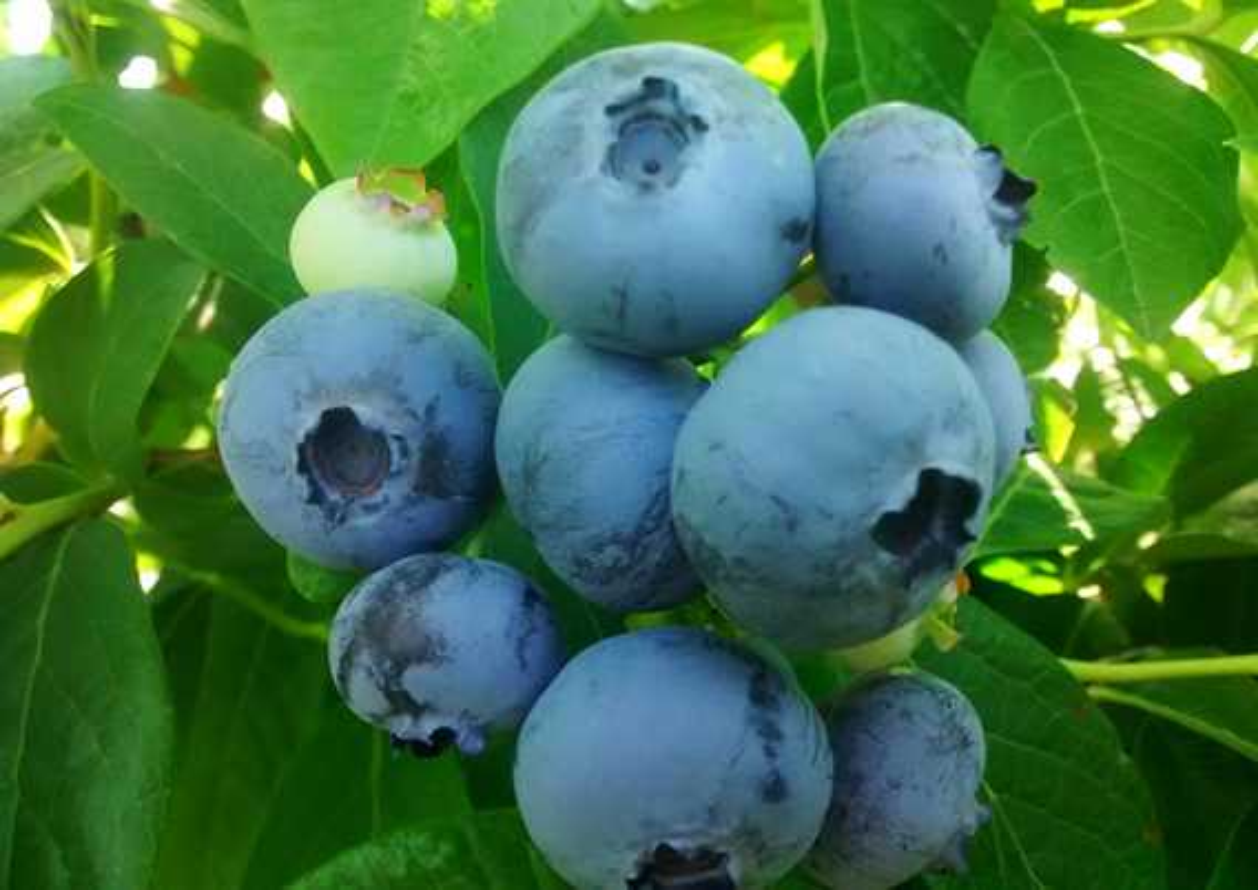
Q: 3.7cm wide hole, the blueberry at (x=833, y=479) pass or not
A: Yes.
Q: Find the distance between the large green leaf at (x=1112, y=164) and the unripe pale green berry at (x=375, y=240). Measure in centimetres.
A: 6.0cm.
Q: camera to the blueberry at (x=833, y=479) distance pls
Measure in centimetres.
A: 12.0cm.
